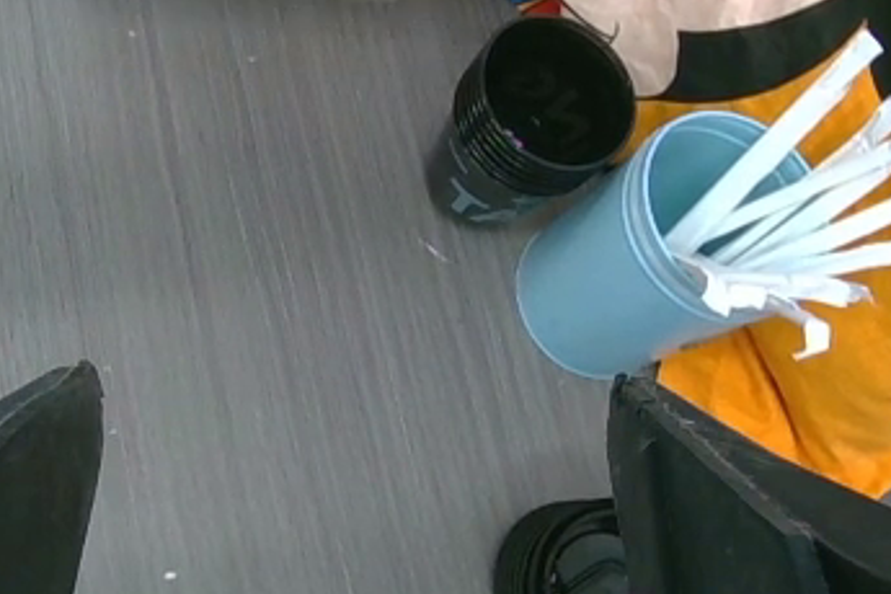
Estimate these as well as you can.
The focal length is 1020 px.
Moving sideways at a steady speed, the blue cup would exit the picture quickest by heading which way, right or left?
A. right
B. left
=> A.
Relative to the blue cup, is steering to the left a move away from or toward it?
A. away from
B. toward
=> A.
